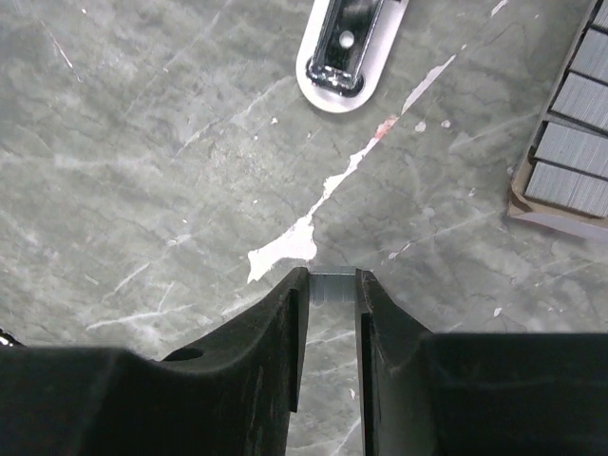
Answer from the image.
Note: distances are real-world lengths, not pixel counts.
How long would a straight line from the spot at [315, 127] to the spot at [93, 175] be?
~90 mm
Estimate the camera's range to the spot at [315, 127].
~148 mm
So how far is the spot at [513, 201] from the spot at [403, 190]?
~39 mm
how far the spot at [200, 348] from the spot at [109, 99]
~117 mm
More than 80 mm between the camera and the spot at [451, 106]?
yes
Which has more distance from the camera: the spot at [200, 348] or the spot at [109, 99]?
the spot at [109, 99]
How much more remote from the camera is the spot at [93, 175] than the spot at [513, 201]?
~32 mm
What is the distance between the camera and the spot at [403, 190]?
~151 mm
